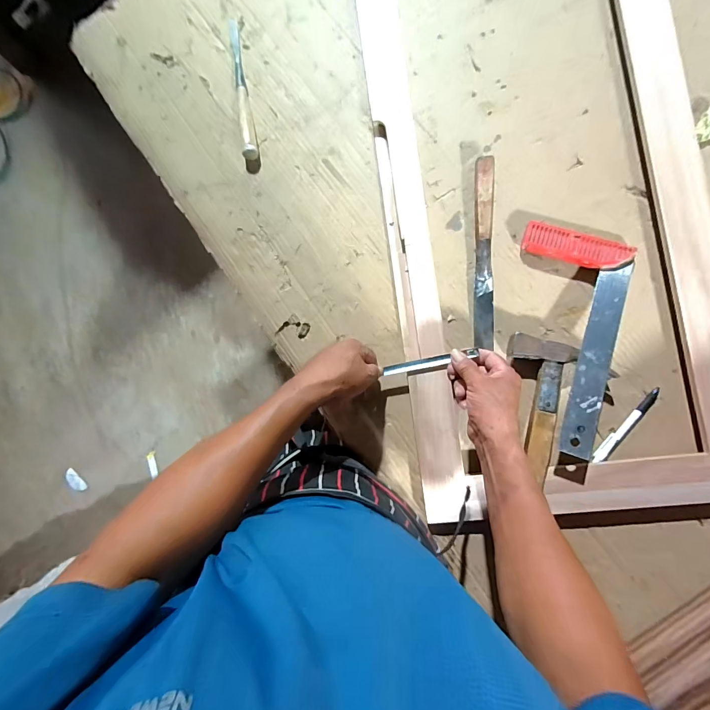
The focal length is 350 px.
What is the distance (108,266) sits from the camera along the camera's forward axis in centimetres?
149.6

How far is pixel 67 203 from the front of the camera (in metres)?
1.527

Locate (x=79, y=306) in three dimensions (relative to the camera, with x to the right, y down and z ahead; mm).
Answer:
(-1155, -202, 1503)

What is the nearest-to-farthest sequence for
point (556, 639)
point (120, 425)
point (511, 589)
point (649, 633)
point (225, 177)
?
point (556, 639)
point (511, 589)
point (649, 633)
point (225, 177)
point (120, 425)

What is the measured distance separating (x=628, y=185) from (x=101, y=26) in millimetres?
909

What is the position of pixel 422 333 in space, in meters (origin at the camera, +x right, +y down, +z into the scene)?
(0.099, -0.031, 0.509)

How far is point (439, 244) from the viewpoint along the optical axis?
1.763 ft

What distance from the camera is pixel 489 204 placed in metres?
0.504

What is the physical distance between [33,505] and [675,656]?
78.48 inches

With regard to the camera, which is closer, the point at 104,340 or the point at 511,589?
the point at 511,589

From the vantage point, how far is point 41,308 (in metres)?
1.502

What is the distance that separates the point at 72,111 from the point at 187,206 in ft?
5.017

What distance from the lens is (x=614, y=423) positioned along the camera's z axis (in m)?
0.484

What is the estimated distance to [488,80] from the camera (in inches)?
20.96

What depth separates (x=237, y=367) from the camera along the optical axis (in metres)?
1.434

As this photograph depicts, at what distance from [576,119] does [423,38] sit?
267 mm

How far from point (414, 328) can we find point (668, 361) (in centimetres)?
35.1

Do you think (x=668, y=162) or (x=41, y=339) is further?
(x=41, y=339)

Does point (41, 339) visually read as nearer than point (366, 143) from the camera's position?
No

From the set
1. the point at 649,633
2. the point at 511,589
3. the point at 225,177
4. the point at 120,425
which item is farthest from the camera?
the point at 120,425

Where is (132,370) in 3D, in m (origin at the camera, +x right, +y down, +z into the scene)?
(-0.949, 0.068, 1.528)

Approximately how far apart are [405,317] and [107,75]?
0.677 m

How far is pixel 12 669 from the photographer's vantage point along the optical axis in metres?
0.193
